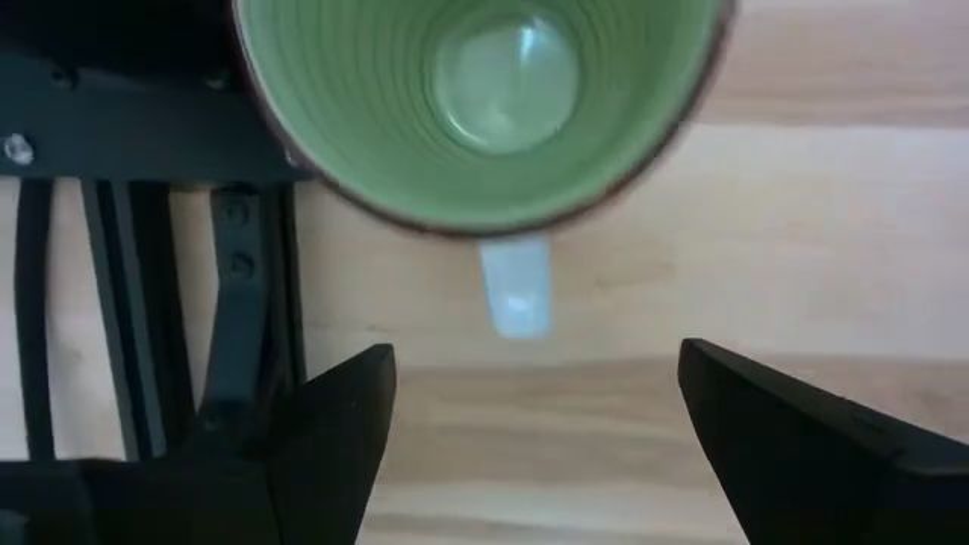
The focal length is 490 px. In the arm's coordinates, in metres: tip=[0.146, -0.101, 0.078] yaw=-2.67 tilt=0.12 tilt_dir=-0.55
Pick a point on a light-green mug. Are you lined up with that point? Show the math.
Light-green mug: at (482, 106)
Where the gripper would land: (529, 265)
Gap right in the picture ≈ -0.019 m
Gap up in the picture ≈ 0.062 m
Picture right, in the arm's axes = (cos(yaw), sin(yaw)) = (cos(-2.67), sin(-2.67)) = (-0.891, -0.454)
Picture up, in the arm's axes = (-sin(yaw), cos(yaw)) = (0.454, -0.891)
Move = gap right × picture right + gap up × picture up = -0.019 × (-0.891, -0.454) + 0.062 × (0.454, -0.891) = (0.045, -0.047) m
New position = tip + move = (0.146, -0.101) + (0.045, -0.047) = (0.191, -0.148) m
Length of the move = √(0.045² + (-0.047)²) = 0.065 m
Lined up (within 0.02 m)? 0.065 ≥ 0.02, so no
